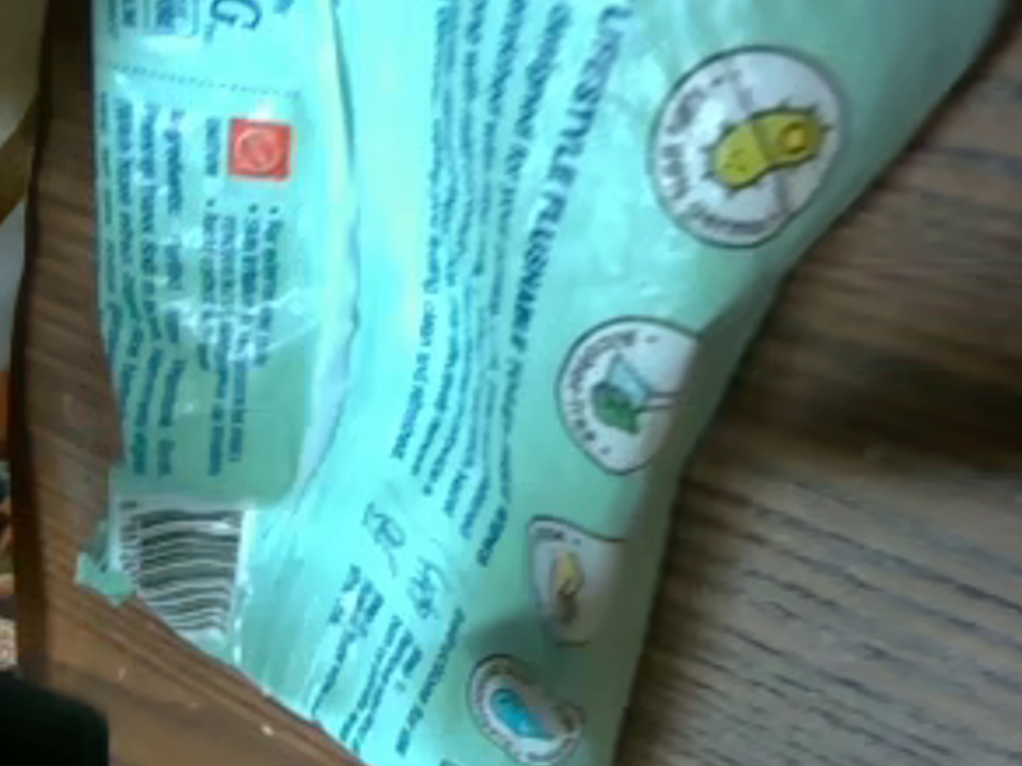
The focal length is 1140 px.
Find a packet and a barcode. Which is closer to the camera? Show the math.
Packet: pixel (530, 57), depth ≈ 7.5 cm
Barcode: pixel (180, 543), depth ≈ 12.7 cm
Comparison: 7.5 < 12.7
Closer: packet
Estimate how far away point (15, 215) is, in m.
0.16
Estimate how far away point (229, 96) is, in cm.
9.4
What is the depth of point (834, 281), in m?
0.10
